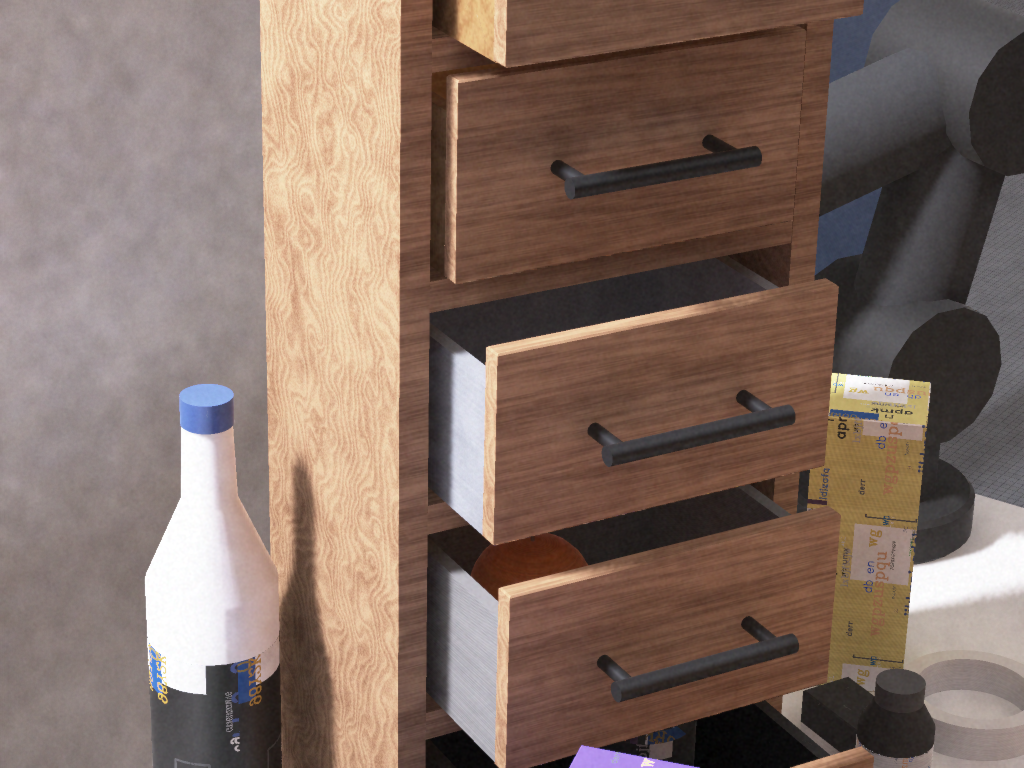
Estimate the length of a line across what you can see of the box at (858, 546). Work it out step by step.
Actual size ≈ 20.3 cm
Edges: (846, 676), (875, 377)
Size in the image = √((875 - 846)² + (676 - 377)²) = 300 px
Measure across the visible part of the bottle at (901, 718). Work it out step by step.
Actual size ≈ 4.4 cm
Edges: (858, 718), (931, 718)
Size in the image = 931 - 858 = 73 px
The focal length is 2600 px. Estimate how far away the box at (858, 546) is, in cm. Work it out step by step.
Distance = focal length · actual size / size in the image = 2600 · 20.3 / 300 = 175.9 cm
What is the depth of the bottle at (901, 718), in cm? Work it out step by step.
Distance = focal length · actual size / size in the image = 2600 · 4.4 / 73 = 156.7 cm
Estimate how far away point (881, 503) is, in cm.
169.3
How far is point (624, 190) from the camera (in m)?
1.36
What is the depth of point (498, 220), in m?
1.32
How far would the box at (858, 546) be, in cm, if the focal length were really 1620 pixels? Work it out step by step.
Distance = focal length · actual size / size in the image = 1620 · 20.3 / 300 = 109.6 cm
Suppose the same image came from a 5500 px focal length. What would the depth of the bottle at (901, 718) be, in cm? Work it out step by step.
Distance = focal length · actual size / size in the image = 5500 · 4.4 / 73 = 331.5 cm
